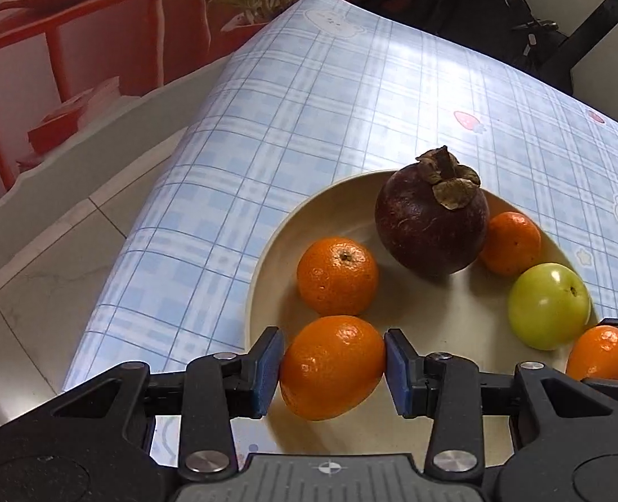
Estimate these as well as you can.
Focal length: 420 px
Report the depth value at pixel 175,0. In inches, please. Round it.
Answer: 23
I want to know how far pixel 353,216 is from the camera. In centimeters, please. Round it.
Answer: 22
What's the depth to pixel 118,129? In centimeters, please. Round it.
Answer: 68
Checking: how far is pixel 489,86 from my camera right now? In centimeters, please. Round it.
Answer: 36
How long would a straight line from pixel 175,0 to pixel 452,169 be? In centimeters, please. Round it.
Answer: 61
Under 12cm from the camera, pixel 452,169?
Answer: No
